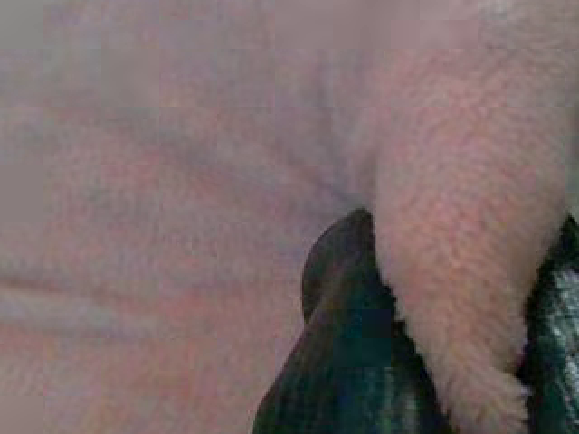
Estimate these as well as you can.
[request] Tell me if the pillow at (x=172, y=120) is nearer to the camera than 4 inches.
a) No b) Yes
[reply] a
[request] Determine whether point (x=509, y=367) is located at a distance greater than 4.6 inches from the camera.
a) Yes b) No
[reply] b
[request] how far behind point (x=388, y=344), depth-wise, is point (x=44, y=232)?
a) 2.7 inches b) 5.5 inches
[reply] a
